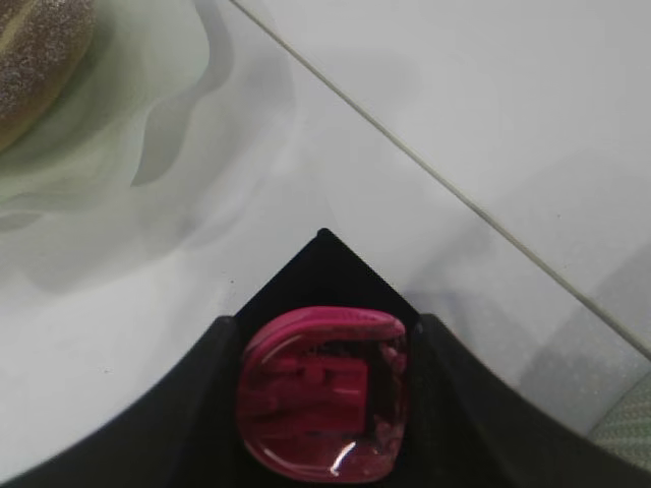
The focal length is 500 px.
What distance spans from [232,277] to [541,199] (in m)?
0.179

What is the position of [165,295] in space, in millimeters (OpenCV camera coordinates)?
(-79, 35, 245)

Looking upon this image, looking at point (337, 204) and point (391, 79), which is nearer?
point (337, 204)

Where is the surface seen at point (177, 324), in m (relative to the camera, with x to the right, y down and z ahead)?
(-0.072, 0.048, 0.240)

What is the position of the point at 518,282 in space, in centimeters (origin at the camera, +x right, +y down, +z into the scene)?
(10.2, 3.1, 26.8)

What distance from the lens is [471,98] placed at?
30.6cm

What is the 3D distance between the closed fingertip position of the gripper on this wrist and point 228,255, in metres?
0.143

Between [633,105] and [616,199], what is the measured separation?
70 mm

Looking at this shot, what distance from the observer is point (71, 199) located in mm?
223

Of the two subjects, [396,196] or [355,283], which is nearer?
[355,283]

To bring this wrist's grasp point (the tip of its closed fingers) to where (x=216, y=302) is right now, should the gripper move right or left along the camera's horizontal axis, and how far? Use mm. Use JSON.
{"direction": "left", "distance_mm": 54}

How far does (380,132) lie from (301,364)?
0.659 ft

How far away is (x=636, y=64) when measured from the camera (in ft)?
1.080

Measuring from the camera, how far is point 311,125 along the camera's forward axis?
287 millimetres

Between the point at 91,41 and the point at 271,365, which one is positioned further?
the point at 91,41

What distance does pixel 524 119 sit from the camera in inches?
12.02

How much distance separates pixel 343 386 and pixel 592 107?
28.0 centimetres

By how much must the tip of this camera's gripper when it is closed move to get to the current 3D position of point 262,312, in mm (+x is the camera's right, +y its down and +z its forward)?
(-17, -1, 19)

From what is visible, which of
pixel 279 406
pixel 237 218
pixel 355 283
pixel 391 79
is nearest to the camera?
pixel 279 406

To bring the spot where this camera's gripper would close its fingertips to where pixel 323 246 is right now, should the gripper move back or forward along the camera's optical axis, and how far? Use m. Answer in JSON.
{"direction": "forward", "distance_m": 0.029}

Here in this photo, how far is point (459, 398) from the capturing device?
0.268ft

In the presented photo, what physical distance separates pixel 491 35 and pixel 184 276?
0.242 m

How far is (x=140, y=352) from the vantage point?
0.770 feet

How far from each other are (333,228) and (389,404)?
0.514 ft

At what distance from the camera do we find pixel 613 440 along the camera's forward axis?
0.214 m

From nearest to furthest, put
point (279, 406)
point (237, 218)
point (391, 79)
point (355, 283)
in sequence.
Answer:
point (279, 406)
point (355, 283)
point (237, 218)
point (391, 79)

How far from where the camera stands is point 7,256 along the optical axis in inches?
9.56
